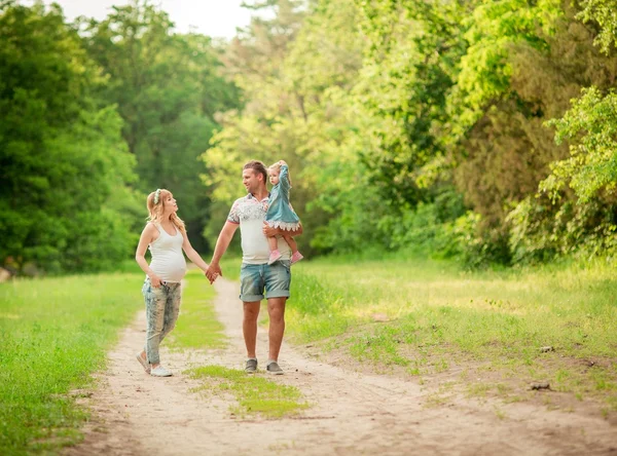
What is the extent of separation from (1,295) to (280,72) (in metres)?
39.2

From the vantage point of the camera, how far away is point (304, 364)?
11.0m

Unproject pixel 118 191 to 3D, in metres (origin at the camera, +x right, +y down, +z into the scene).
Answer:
(-11.43, -2.20, 52.22)

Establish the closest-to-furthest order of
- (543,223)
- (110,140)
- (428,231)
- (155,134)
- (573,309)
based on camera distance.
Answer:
(573,309)
(543,223)
(428,231)
(110,140)
(155,134)

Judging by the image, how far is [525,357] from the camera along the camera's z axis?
940 cm

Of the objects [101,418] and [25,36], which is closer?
[101,418]

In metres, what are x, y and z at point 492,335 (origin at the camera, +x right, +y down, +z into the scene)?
(2.31, 1.35, 10.92)

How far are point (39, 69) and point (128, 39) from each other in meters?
21.5

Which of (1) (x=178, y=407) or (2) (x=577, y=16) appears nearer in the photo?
(1) (x=178, y=407)

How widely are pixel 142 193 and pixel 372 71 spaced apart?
131ft

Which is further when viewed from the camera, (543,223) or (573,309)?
(543,223)

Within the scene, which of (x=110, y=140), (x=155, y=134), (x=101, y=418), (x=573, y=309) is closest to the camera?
(x=101, y=418)

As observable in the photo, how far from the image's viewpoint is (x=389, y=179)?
89.0ft

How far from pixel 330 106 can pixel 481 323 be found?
1421 inches

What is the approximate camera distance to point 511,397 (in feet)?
25.1

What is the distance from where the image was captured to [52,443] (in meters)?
6.37

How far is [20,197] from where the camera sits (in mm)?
43719

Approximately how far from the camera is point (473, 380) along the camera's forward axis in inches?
343

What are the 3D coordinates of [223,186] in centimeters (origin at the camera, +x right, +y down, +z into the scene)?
(-509, -250, 5200)

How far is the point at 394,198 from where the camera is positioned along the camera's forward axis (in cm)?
2825

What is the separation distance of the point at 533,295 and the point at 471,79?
731 cm

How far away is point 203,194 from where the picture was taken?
6762 cm

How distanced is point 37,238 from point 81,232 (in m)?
2.33
